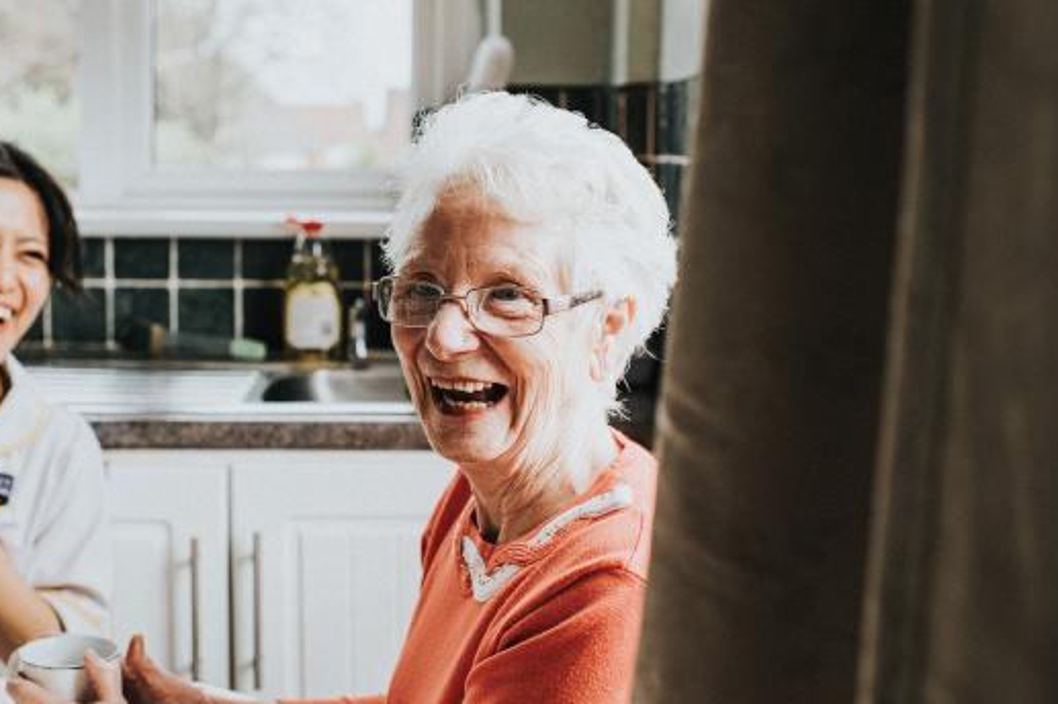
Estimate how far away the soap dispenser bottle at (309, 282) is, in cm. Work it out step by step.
Endpoints: (312, 219), (312, 363)
True size ≈ 30.2 cm
Size in pixels = 363 - 219 = 144 px
Focal length ≈ 1360 px
Depth = focal length · true size / size in pixels = 1360 · 30.2 / 144 = 285.2 cm
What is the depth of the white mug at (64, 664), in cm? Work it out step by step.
Endpoints: (8, 661), (117, 661)
True size ≈ 9.2 cm
Size in pixels = 117 - 8 = 109 px
Depth = focal length · true size / size in pixels = 1360 · 9.2 / 109 = 114.8 cm
